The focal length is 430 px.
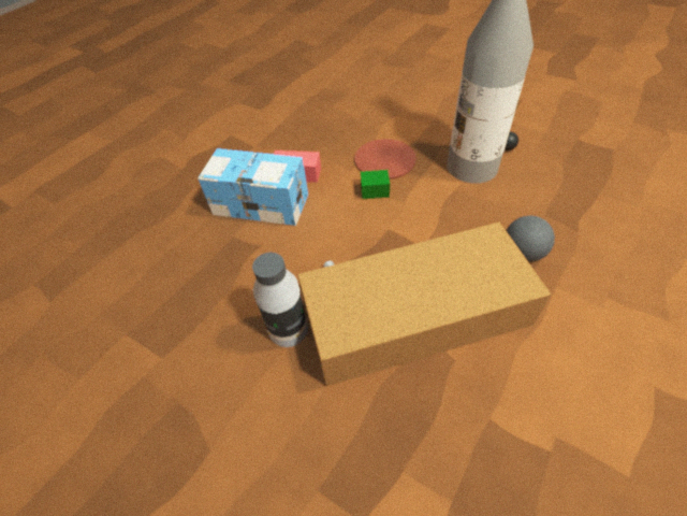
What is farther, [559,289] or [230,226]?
[230,226]

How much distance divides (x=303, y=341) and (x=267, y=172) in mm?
228

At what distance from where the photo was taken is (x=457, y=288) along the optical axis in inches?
17.61

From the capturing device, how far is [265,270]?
401 mm

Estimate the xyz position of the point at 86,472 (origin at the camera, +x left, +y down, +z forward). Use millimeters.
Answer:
(247, 206, 415)

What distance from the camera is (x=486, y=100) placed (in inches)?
20.98

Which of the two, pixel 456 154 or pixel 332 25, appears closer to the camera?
pixel 456 154

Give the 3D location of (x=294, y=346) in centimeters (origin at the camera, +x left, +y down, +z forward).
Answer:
(5.5, 10.0, 48.6)

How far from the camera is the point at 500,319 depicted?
45.0 centimetres

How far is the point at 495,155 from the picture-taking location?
23.65 inches

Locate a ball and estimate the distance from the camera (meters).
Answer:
(531, 237), 0.500 meters

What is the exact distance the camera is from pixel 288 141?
0.725 m

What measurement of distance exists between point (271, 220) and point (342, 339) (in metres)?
0.250

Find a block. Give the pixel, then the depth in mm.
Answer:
[375, 184], 608 mm

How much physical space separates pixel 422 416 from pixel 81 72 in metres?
0.972

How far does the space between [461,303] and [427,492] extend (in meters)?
0.177

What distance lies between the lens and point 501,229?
494 millimetres

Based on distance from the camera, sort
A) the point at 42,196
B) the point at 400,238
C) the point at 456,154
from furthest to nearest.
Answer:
the point at 42,196 → the point at 456,154 → the point at 400,238

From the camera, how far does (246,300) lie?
0.529m

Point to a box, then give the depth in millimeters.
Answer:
(254, 186), 559 millimeters
